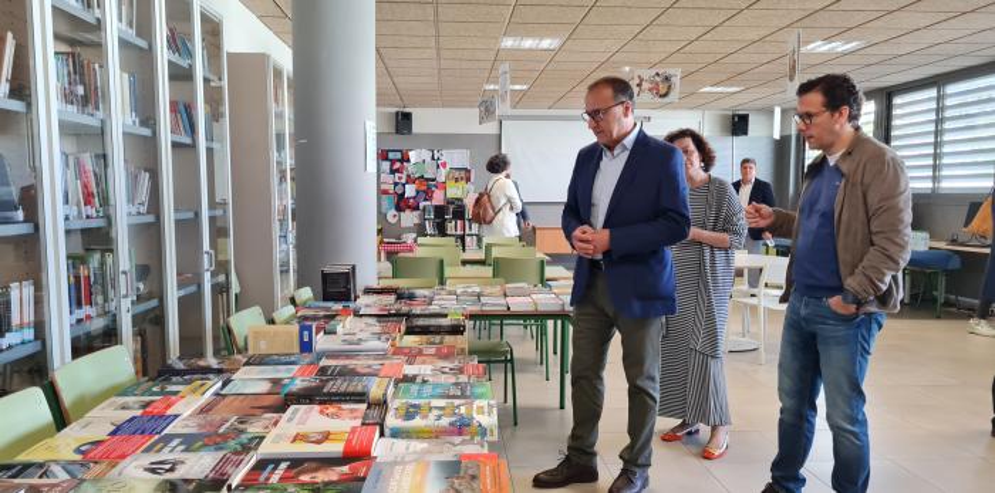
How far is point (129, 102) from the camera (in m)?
3.29
